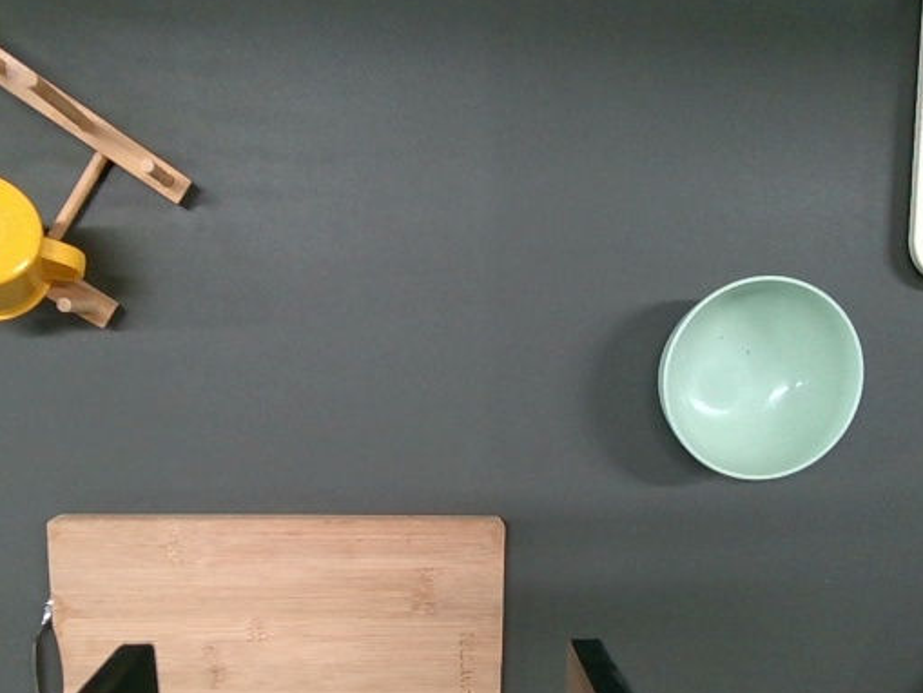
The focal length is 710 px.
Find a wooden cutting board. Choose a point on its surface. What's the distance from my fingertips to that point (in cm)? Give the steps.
Where the fingertips would meet: at (365, 687), depth ~ 16.4 cm
Wooden cutting board: at (329, 644), depth ~ 51.8 cm
Forward = object depth - fingertip depth = 51.8 - 16.4 = 35.4 cm
Right of the fingertips ~ -4.9 cm
Down from the fingertips ~ 10.3 cm
Distance = sqrt(forward**2 + right**2 + down**2) = sqrt(35.4**2 + (-4.9)**2 + 10.3**2) = 37.2 cm
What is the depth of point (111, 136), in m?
0.451
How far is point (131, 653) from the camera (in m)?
0.143
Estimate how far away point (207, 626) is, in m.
0.515
